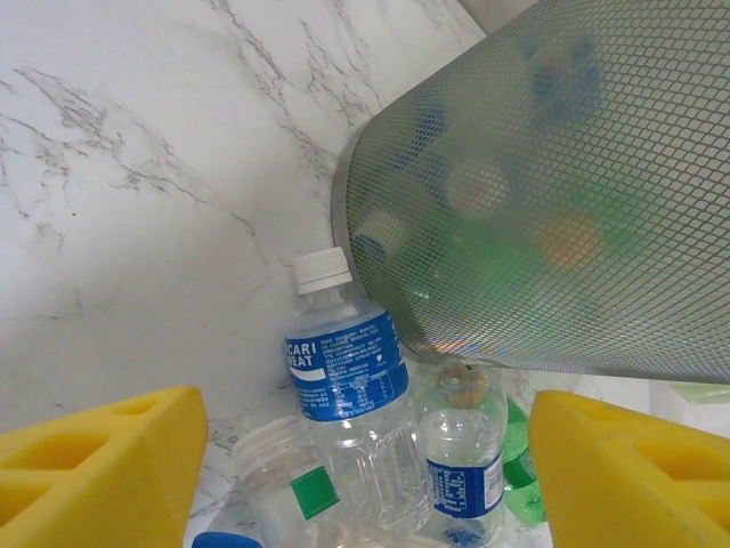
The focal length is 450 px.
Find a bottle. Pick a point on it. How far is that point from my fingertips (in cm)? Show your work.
Where the fingertips would meet: pixel (368, 411), depth ≈ 9.5 cm
Bottle: pixel (348, 370), depth ≈ 23.0 cm
Ahead = object depth - fingertip depth = 23.0 - 9.5 = 13.5 cm
Right of the fingertips ≈ -0.9 cm
Down from the fingertips ≈ 2.1 cm
Distance = √(ahead² + right² + down²) = √(13.5² + (-0.9)² + 2.1²) = 13.7 cm
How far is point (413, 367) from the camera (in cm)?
29.1
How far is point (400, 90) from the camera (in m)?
0.385
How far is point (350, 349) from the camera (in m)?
0.231
